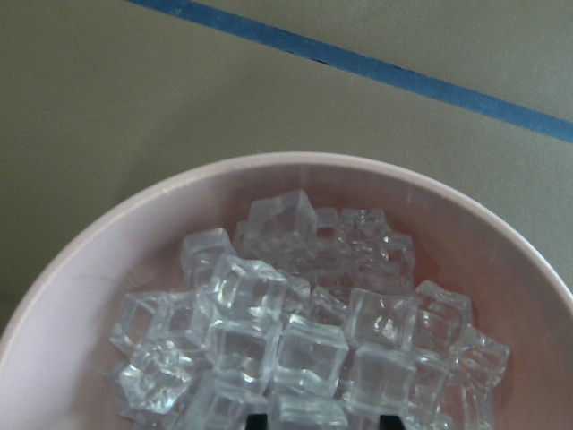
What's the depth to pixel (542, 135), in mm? 218 millimeters, roughly.
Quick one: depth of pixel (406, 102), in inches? The depth is 8 inches.
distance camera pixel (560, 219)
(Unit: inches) Depth: 9 inches.
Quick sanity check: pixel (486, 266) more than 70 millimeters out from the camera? yes
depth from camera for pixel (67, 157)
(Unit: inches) Roughly 8 inches.
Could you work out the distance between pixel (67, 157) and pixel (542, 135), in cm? I'd say 25 centimeters.
